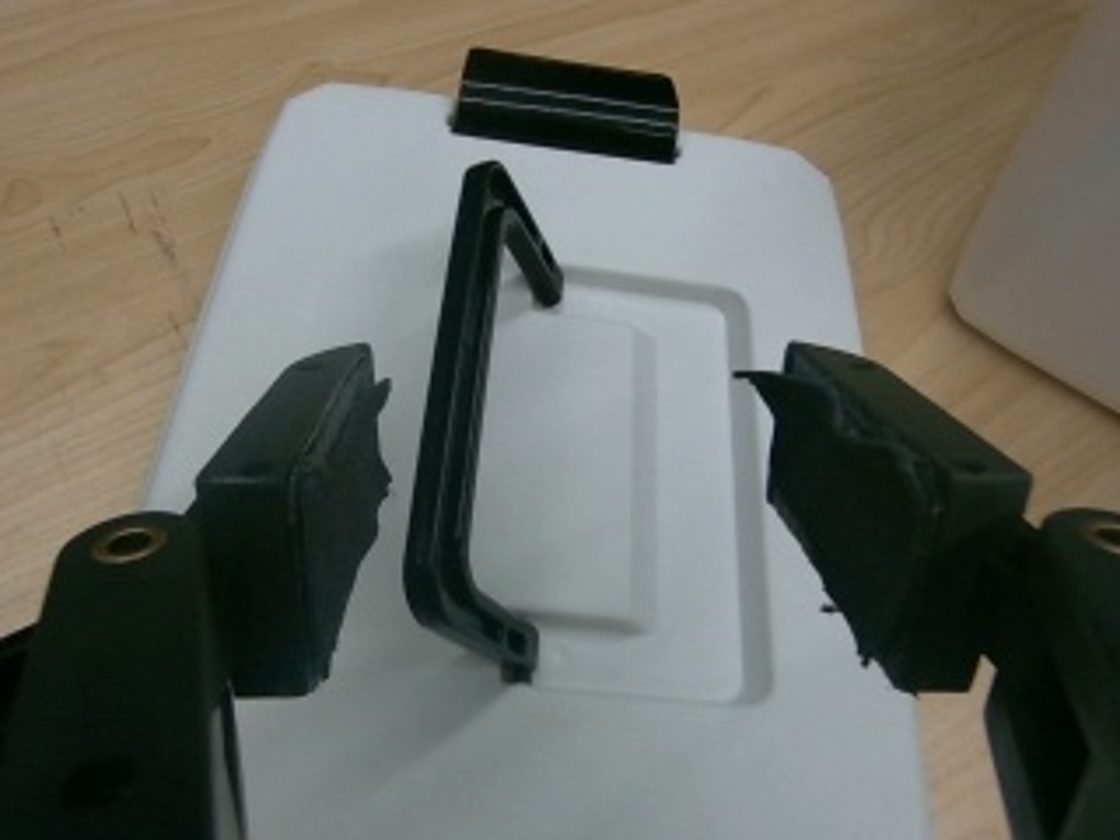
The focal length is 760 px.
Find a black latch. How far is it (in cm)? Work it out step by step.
Location: (568, 103)
Edges: (460, 90), (678, 121)
Apparent size = sqrt((678 - 460)^2 + (121 - 90)^2) = 220 px
Real size: about 6.7 cm
Depth = focal length * real size / apparent size = 760 * 6.7 / 220 = 23.1 cm
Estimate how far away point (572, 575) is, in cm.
17.6
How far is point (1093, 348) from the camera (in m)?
0.222
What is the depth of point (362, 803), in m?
0.150
